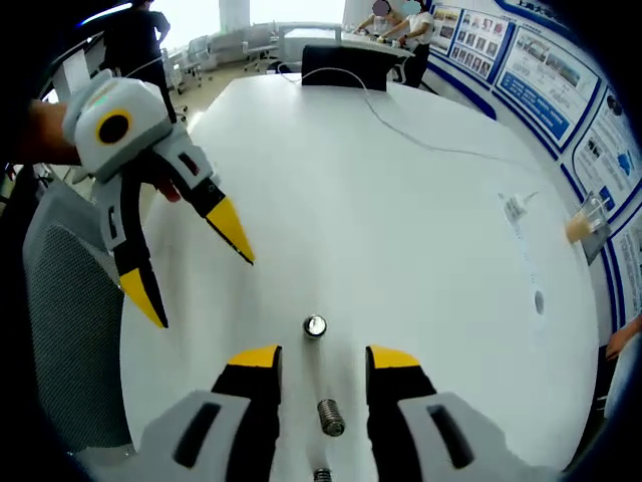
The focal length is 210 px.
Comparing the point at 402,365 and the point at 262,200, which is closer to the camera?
the point at 402,365

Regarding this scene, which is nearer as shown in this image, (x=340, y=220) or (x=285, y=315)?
(x=285, y=315)

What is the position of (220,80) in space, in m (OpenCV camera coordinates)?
(-1.637, -2.617, 2.232)

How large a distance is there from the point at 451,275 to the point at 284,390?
213 millimetres

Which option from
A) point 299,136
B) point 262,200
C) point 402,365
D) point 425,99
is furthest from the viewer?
point 425,99

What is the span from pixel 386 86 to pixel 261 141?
1.486 feet

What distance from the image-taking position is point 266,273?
198 millimetres

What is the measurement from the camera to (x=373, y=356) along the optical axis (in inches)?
3.52

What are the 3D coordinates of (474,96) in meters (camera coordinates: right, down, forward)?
(1.936, -1.944, 1.662)

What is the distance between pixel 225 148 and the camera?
0.924 feet

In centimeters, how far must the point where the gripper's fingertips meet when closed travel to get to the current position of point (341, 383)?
6.6

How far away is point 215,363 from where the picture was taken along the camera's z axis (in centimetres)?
15.4

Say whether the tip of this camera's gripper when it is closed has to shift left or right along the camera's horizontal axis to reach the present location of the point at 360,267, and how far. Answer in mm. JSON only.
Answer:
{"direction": "right", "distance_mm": 32}

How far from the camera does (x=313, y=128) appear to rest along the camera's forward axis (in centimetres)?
31.7

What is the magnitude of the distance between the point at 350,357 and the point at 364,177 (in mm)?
218

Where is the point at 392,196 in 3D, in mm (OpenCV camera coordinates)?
(87, -66, 256)

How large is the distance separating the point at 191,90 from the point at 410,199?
12.257 ft

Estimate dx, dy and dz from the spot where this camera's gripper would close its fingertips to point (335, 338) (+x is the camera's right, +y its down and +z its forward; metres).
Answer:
(0.006, 0.019, 0.051)

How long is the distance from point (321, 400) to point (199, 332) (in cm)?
12.8

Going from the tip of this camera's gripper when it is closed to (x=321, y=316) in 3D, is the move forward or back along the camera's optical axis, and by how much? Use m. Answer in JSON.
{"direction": "forward", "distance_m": 0.058}

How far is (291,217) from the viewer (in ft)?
0.753

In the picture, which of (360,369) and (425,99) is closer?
(360,369)

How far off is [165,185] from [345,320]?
0.213 metres

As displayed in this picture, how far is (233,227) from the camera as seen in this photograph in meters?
0.134

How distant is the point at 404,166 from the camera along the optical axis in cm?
28.8

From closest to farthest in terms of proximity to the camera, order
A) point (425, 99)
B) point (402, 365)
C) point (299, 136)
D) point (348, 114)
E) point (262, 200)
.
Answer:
point (402, 365) → point (262, 200) → point (299, 136) → point (348, 114) → point (425, 99)

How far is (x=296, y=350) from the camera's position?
0.551 feet
